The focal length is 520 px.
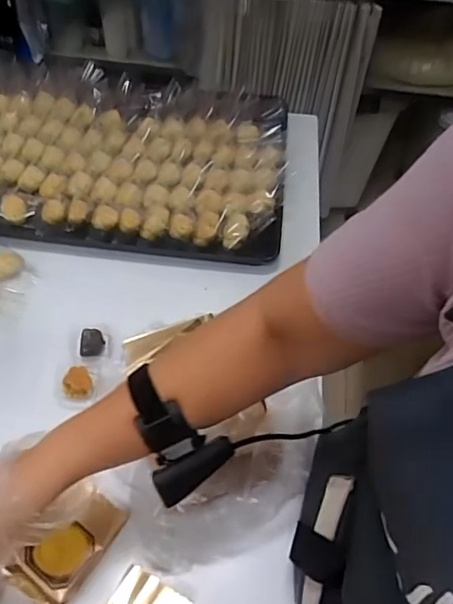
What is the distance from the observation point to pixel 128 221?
737 mm

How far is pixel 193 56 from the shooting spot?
1551mm

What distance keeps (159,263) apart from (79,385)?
0.227 metres

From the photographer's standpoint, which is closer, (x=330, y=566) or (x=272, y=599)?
(x=330, y=566)

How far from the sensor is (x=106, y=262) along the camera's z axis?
744 mm

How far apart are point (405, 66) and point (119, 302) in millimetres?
1100

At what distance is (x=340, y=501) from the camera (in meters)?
0.449

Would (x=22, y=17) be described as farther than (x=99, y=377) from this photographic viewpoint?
Yes

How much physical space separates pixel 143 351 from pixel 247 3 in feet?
3.099

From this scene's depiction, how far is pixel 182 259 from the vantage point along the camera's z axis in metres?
0.747

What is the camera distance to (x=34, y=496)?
37.2 cm

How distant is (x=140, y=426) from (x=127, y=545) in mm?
192

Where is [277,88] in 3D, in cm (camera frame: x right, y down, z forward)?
(13.8, -59.9, 145.3)

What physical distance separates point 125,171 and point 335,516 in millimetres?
585

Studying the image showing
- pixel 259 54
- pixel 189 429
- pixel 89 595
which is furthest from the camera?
pixel 259 54

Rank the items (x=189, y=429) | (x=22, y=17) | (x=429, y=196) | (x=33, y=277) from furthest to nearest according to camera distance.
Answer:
(x=22, y=17), (x=33, y=277), (x=189, y=429), (x=429, y=196)

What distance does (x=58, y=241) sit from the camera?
749 millimetres

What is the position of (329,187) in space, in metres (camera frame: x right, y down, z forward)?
(0.356, -0.404, 1.845)

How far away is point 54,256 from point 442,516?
24.21 inches

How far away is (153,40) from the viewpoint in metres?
1.493

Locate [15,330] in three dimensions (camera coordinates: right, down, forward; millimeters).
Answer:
(-280, 37, 672)

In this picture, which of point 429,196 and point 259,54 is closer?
point 429,196

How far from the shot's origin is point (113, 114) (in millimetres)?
894
